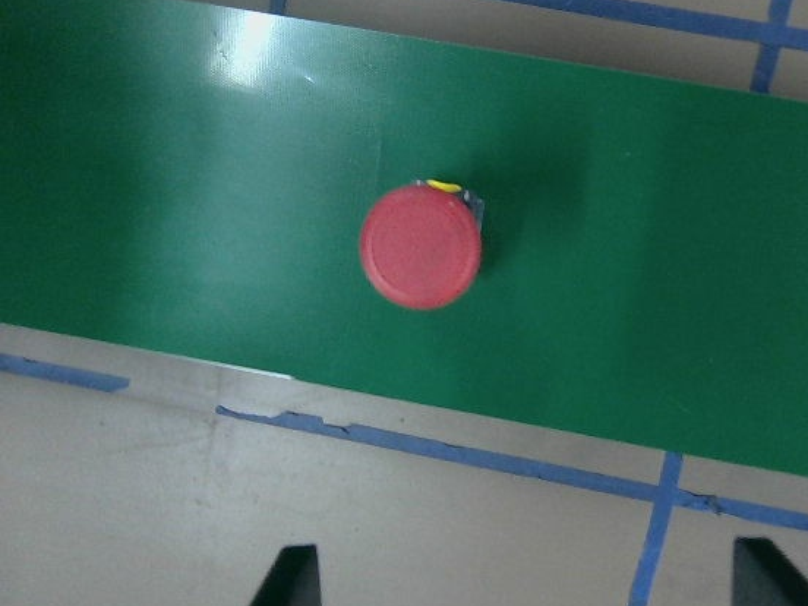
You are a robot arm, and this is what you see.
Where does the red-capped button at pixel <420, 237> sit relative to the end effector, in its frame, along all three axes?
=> Left by 1.1 in, up by 2.9 in, forward by 2.1 in.
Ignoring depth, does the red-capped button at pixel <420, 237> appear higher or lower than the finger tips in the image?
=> Higher.
